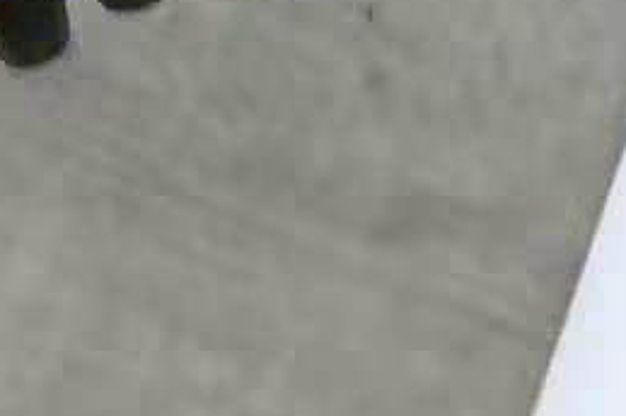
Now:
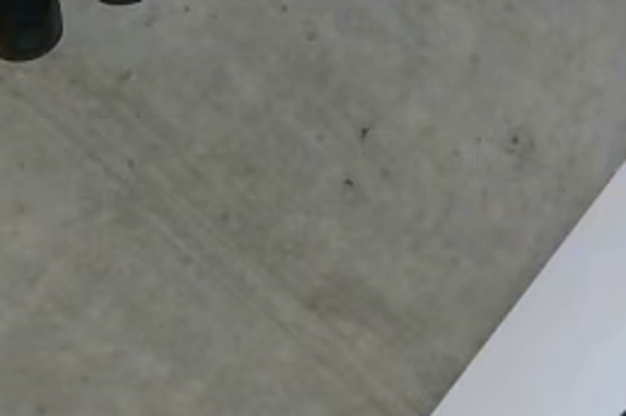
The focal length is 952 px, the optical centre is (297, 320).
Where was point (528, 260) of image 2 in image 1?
[620, 93]
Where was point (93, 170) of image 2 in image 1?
[71, 169]
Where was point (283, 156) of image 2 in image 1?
[286, 74]
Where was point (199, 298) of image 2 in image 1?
[244, 274]
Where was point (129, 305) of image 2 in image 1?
[166, 310]
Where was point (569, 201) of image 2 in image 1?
out of view
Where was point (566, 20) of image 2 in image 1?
out of view
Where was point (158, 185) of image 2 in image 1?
[152, 159]
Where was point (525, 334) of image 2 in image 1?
out of view
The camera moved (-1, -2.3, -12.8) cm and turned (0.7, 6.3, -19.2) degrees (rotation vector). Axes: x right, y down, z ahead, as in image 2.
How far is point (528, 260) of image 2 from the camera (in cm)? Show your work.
Same point in image 1: (620, 93)
Lens distortion: small
Corrected for the turn = (620, 93) rotated by (-0.7, -6.3, 19.2) degrees = (560, 210)
Disparity in y = 210 - 260 = -50 px
Pixels from centre = 210 - 320 = -110 px
Depth = (focal length * move down - pixels from centre * move ahead) / disparity = (952 * (-2.3) - (-110) * (-12.8)) / (-50) = (-2189.6 - 1408) / (-50) = -3597.6 / (-50) = 72.0 cm
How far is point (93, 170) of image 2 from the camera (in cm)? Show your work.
Same point in image 1: (71, 169)
Lens distortion: small
Corrected for the turn = (71, 169) rotated by (-0.7, -6.3, 19.2) degrees = (23, 91)
Disparity in y = 91 - 170 = -79 px
Pixels from centre = 91 - 320 = -229 px
Depth = (focal length * move down - pixels from centre * move ahead) / disparity = (952 * (-2.3) - (-229) * (-12.8)) / (-79) = (-2189.6 - 2931.2) / (-79) = -5120.8 / (-79) = 64.8 cm
